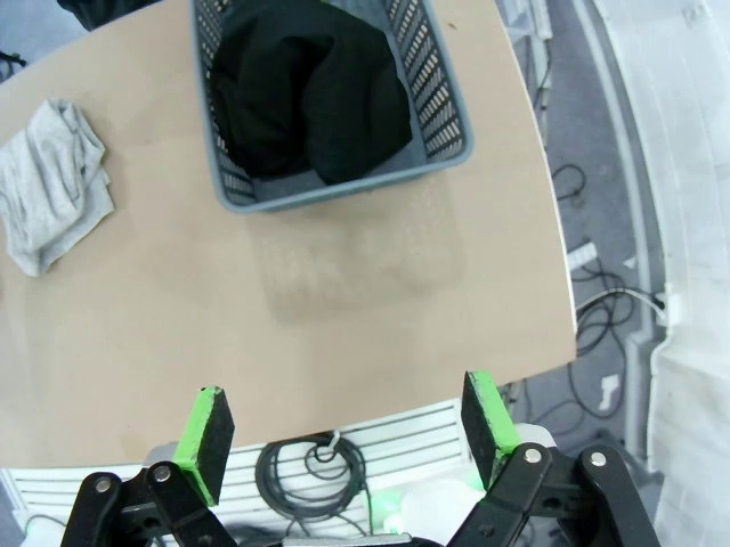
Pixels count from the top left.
the point at [249, 293] z distance from camera = 458mm
measured distance the point at [221, 87] to the point at [390, 421] = 519mm
the point at [161, 294] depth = 450mm
line length the point at [115, 117] to the point at [69, 66] = 136mm
estimated 3D distance, the point at [454, 359] to the point at [249, 293] = 251mm
distance from camera to the point at [69, 66] = 412mm
closest to lens, the point at [221, 87] or the point at [454, 359] = The point at [221, 87]
depth reading for the point at [390, 421] = 627mm
